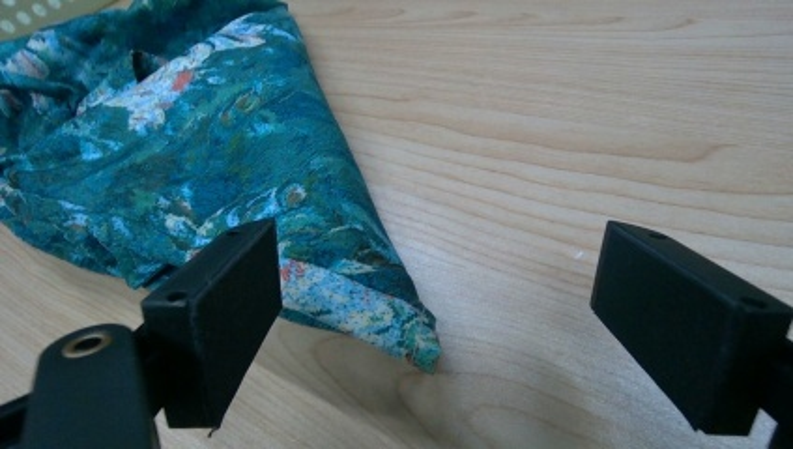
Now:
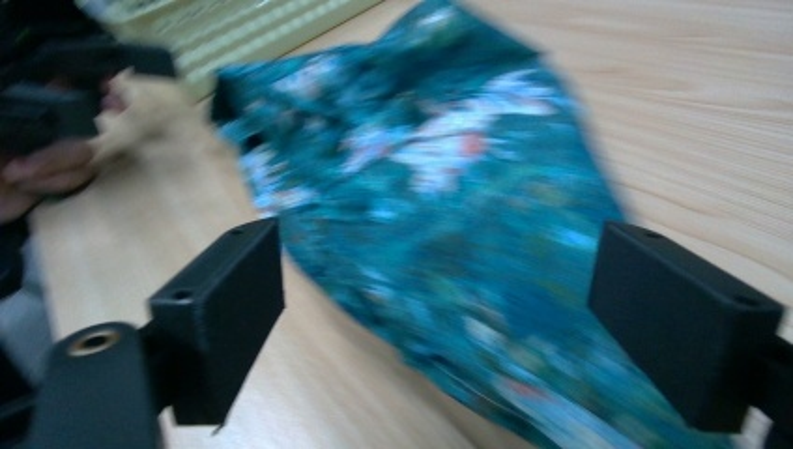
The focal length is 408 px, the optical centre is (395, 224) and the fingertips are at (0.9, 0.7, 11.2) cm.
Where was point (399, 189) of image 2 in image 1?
[106, 131]
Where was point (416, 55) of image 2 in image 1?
[147, 18]
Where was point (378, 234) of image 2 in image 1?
[77, 171]
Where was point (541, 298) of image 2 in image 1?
[230, 180]
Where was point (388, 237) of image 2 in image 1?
[91, 172]
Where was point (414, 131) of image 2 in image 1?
[136, 83]
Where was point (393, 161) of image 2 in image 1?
[103, 107]
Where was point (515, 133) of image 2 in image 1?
[225, 63]
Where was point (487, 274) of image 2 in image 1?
[185, 177]
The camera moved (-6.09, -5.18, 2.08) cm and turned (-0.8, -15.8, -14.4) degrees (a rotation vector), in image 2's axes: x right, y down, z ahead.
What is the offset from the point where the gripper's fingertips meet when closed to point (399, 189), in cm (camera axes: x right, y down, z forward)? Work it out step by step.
Match in image 1: (106, 131)
Lens distortion: small
With the camera's turn undone = (106, 131) rotated by (0.8, 15.8, 14.4) degrees = (276, 90)
Shift in x = 276 - 399 = -123 px
Pixels from centre = 276 - 395 = -119 px
Depth = (focal length × move right - pixels from centre × move ahead) / shift = (408 × (-6.09) - (-119) × 2.08) / (-123) = (-2484.72 - (-247.52)) / (-123) = -2237.2 / (-123) = 18.2 cm
Right of the camera = (x - centre x) × depth / focal length = (399 - 395) × 18.2 / 408 = 0.2 cm
Down from the camera = (y - centre y) × depth / focal length = (189 - 224) × 18.2 / 408 = -1.6 cm
From the fingertips = (right, down, depth) - fingertips = (0.2, -1.6, 18.2) - (0.9, 0.7, 11.2) = (-0.7, -2.3, 7.0) cm
Would the fingertips close on that exact spot? no
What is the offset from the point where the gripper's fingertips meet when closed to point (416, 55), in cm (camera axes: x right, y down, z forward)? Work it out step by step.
Match in image 1: (147, 18)
Lens distortion: small
With the camera's turn undone = (147, 18) rotated by (0.8, 15.8, 14.4) degrees = (331, -5)
Shift in x = 331 - 416 = -85 px
Pixels from centre = 331 - 395 = -64 px
Depth = (focal length × move right - pixels from centre × move ahead) / shift = (408 × (-6.09) - (-64) × 2.08) / (-85) = (-2484.72 - (-133.12)) / (-85) = -2351.6 / (-85) = 27.7 cm
Right of the camera = (x - centre x) × depth / focal length = (416 - 395) × 27.7 / 408 = 1.4 cm
Down from the camera = (y - centre y) × depth / focal length = (55 - 224) × 27.7 / 408 = -11.5 cm
From the fingertips = (right, down, depth) - fingertips = (1.4, -11.5, 27.7) - (0.9, 0.7, 11.2) = (0.5, -12.2, 16.5) cm
Would the fingertips close on that exact spot? no
